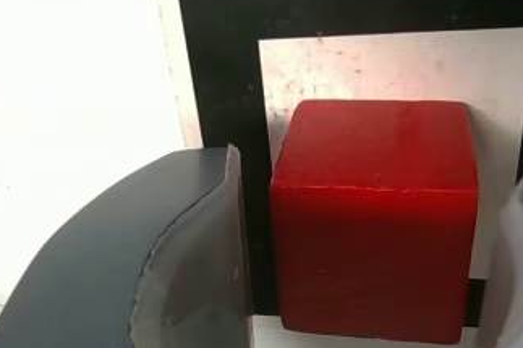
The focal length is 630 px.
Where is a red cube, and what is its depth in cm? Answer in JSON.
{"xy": [376, 183], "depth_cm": 12.2}
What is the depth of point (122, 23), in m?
0.156
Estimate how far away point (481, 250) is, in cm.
16.8
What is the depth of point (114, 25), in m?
0.157
